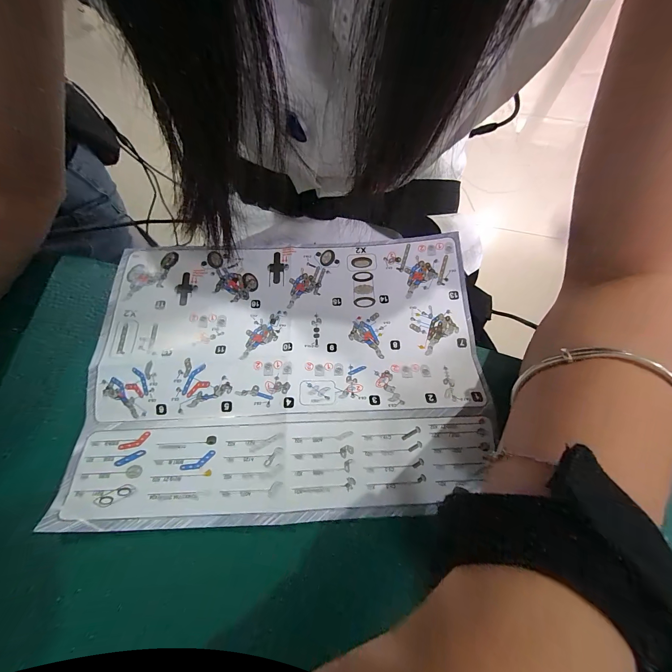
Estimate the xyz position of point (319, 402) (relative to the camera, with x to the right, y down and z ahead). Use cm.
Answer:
(-0.9, 3.7, 15.9)

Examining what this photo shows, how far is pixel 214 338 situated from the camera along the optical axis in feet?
0.588

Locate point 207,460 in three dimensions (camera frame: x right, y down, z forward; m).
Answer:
(-0.068, 0.066, 0.151)

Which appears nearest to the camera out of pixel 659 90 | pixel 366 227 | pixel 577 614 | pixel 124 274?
pixel 577 614

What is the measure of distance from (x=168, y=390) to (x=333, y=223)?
0.198 meters

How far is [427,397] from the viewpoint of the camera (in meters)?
0.162

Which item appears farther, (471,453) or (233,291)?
(233,291)

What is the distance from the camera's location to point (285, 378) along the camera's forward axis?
16.5 cm

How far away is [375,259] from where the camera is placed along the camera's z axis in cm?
19.9

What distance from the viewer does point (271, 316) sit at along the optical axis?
187 mm

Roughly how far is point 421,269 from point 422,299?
0.072ft

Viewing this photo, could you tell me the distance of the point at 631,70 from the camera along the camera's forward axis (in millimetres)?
130

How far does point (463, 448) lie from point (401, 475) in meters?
0.036

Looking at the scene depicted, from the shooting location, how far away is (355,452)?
15.2 centimetres

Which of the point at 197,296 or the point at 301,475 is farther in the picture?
the point at 197,296

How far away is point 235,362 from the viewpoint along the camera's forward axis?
0.170 m

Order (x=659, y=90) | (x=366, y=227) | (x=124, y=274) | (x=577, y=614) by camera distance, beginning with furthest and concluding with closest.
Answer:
(x=366, y=227) > (x=124, y=274) > (x=659, y=90) > (x=577, y=614)

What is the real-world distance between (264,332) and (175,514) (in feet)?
0.343

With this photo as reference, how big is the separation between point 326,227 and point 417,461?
0.214m

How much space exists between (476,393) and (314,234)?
7.76 inches

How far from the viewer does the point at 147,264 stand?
19.3cm

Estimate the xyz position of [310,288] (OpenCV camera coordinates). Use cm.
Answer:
(-1.7, -3.2, 19.4)

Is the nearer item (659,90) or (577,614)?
(577,614)
